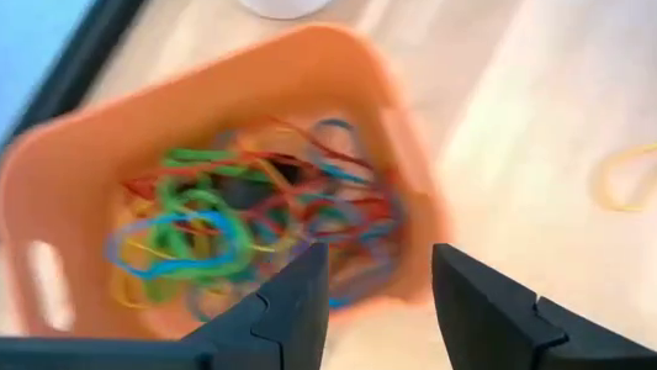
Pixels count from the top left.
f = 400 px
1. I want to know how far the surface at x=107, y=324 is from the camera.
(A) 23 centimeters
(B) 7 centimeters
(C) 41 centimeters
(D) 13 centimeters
A
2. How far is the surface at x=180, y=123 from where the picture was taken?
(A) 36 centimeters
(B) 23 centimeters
B
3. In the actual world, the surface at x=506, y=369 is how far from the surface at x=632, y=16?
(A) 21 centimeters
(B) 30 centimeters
B
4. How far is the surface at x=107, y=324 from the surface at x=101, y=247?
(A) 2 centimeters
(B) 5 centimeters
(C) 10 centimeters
B
